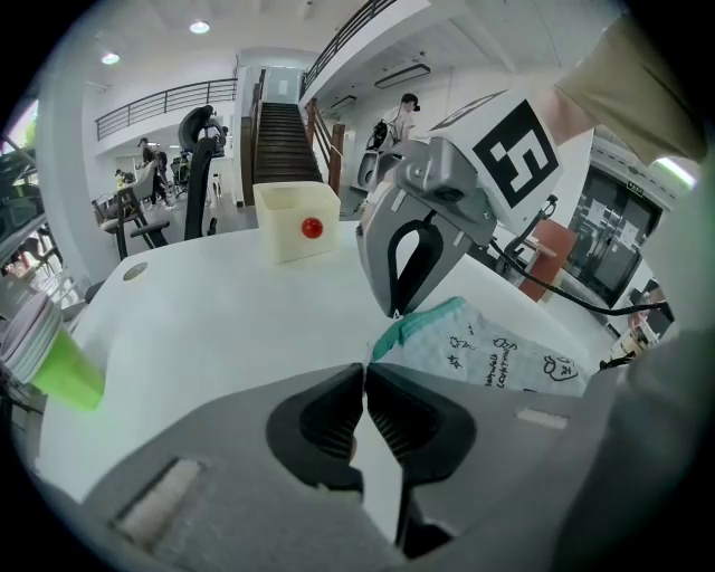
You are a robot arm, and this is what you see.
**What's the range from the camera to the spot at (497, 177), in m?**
0.074 metres

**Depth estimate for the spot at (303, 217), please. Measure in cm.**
21.5 centimetres

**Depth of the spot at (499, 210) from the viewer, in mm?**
94 millimetres

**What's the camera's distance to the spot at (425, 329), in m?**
0.151 metres

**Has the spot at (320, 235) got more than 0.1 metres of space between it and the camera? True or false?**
true

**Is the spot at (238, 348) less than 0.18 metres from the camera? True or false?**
true

